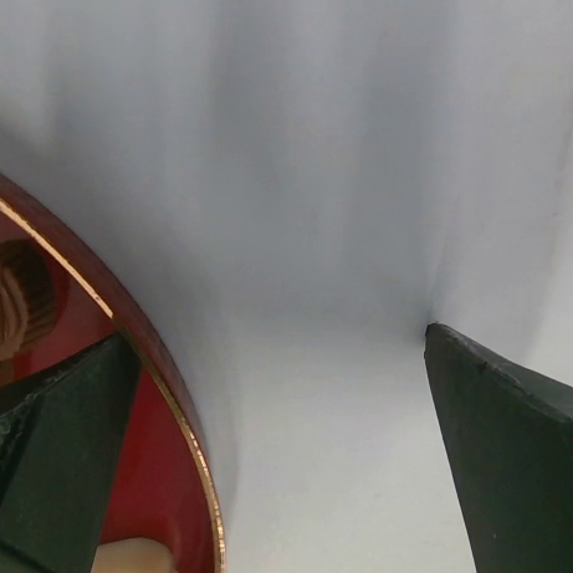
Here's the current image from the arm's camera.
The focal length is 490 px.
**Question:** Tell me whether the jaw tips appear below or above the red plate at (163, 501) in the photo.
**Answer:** Above

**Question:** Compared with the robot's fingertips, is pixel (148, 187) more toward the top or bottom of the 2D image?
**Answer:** Top

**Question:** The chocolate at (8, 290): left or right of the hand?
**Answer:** Left

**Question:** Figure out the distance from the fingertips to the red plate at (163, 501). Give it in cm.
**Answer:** 7.6 cm

